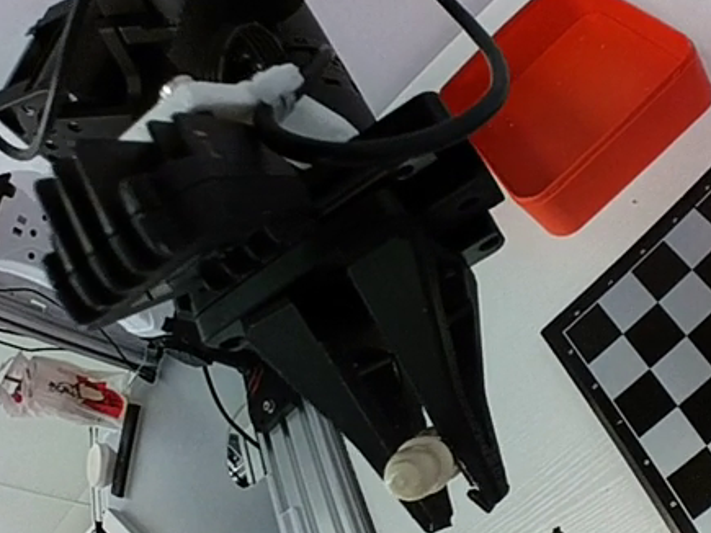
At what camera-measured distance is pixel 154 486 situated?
0.72 m

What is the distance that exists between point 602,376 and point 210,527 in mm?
478

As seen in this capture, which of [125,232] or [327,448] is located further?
[327,448]

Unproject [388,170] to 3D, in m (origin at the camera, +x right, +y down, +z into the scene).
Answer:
(0.009, -0.026, 0.149)

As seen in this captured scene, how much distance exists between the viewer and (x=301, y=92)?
170 millimetres

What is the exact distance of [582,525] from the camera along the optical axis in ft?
1.05

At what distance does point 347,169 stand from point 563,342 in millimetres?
278

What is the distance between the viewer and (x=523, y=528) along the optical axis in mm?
350

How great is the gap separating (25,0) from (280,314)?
0.54 metres

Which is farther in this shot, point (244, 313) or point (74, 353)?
point (74, 353)

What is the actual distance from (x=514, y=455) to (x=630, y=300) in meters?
0.14

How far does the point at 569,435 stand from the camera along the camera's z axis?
0.35m

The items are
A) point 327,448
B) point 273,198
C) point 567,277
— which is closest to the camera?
point 273,198

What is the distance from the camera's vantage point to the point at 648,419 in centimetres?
30.4

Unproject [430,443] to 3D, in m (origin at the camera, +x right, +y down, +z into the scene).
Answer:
(0.018, 0.043, 0.132)

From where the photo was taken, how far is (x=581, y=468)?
0.34 metres

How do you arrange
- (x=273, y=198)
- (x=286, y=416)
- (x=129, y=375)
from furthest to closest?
(x=129, y=375) > (x=286, y=416) > (x=273, y=198)

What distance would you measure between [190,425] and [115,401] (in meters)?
0.21

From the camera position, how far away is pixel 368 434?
146 mm

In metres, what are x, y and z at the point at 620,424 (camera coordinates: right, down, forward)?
(0.166, 0.098, 0.316)

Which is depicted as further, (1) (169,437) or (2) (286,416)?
(1) (169,437)

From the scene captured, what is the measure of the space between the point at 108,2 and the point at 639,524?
0.38 metres

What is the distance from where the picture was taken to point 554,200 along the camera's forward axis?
15.17 inches
